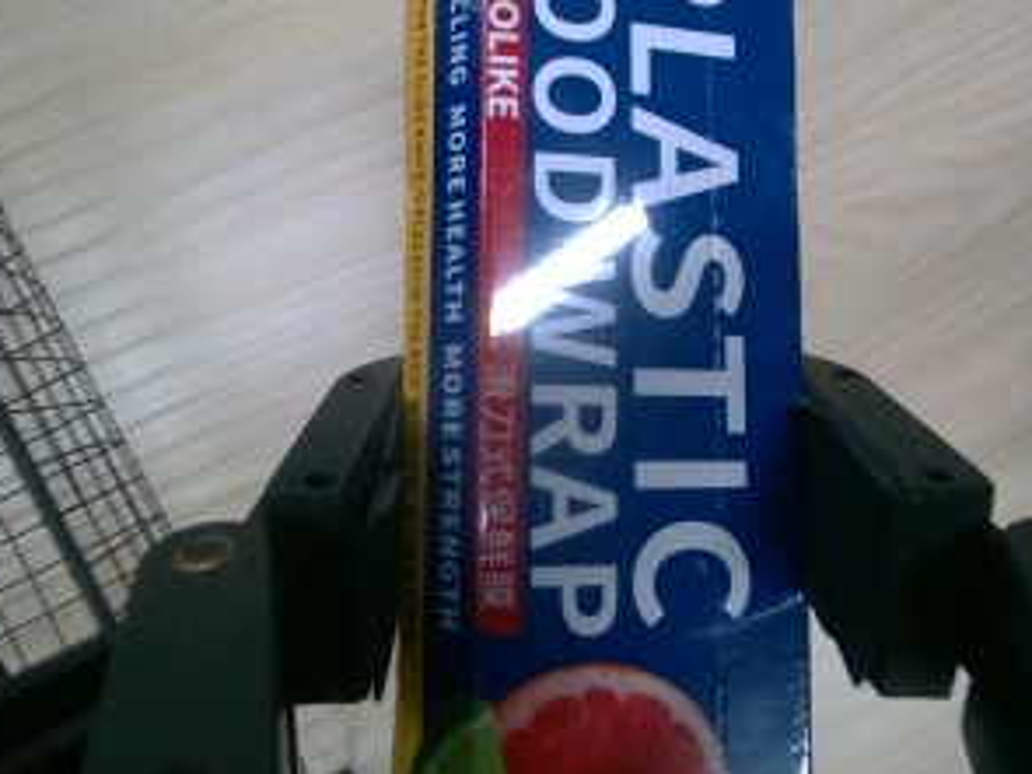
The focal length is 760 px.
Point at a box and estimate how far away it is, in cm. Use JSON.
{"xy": [606, 656], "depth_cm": 7.5}
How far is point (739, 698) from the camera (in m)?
0.078
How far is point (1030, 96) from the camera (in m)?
0.334
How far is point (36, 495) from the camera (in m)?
0.161
